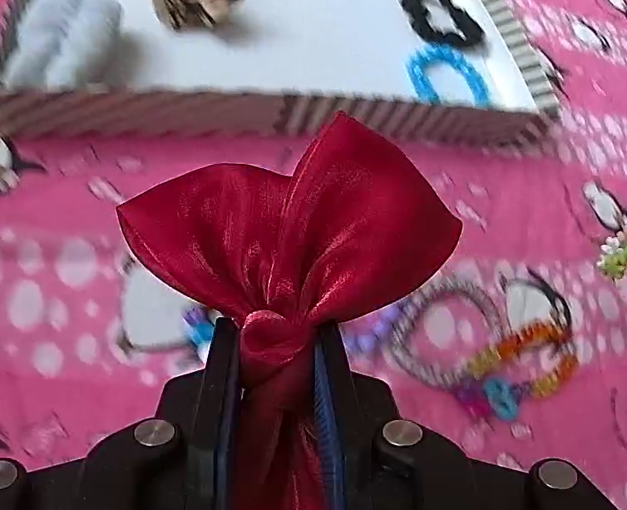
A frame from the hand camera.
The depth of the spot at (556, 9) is 430mm.
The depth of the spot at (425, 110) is 261mm.
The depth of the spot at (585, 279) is 286mm.
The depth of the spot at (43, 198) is 215mm.
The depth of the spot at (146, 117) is 229mm.
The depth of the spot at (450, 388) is 232mm.
